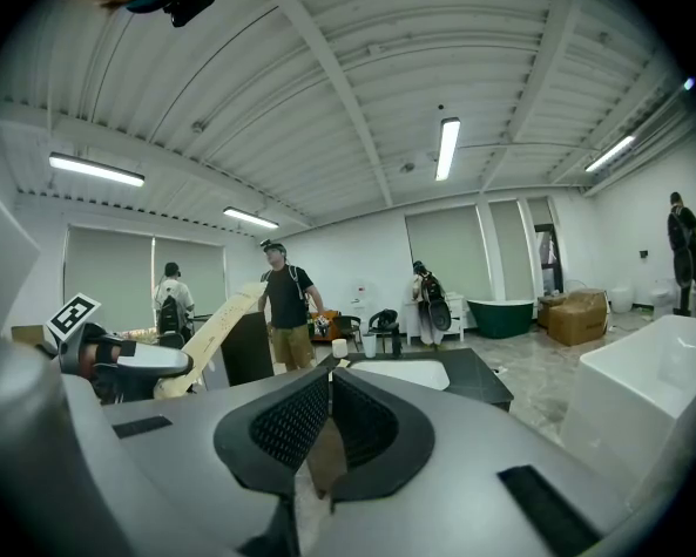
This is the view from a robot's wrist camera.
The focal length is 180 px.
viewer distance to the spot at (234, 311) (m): 0.19
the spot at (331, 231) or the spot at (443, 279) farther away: spot at (331, 231)
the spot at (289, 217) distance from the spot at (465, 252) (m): 3.52
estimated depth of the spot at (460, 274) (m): 3.19
